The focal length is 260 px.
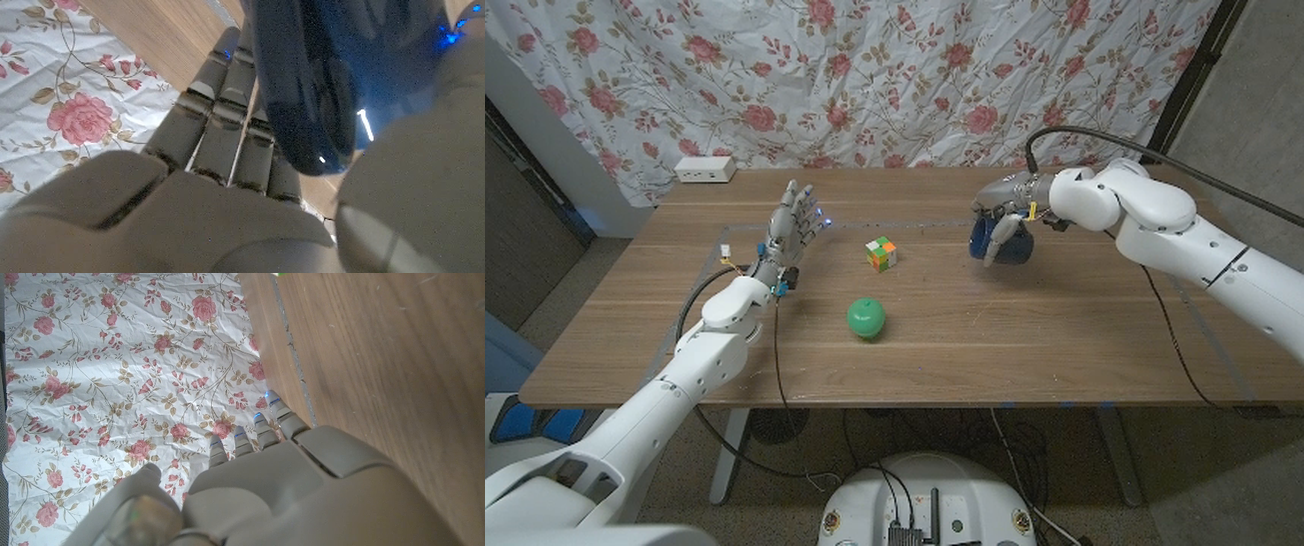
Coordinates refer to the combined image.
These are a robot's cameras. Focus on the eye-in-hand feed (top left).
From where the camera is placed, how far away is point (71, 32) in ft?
1.499

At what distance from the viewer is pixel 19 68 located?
16.58 inches

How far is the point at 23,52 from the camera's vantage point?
423 mm

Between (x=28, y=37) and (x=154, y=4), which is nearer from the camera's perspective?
(x=154, y=4)

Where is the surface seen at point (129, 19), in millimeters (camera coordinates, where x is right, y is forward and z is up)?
(-176, 425, 172)

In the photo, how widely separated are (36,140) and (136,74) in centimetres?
18.0

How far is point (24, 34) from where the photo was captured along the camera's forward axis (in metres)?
0.424

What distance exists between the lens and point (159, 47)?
0.452 m

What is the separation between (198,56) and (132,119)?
0.184 meters

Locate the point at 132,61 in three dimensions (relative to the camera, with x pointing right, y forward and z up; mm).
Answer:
(-205, 511, 132)

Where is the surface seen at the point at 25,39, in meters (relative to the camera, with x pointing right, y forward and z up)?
(-0.323, 0.425, 0.136)

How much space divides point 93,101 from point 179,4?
0.772 ft

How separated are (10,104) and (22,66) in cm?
5.6

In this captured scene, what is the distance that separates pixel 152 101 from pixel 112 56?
97 mm

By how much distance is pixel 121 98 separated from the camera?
0.496 metres

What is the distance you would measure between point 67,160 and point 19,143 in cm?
6.2

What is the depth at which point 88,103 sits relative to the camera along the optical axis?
0.464 m

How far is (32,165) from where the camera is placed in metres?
0.423

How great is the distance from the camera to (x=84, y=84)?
462 mm
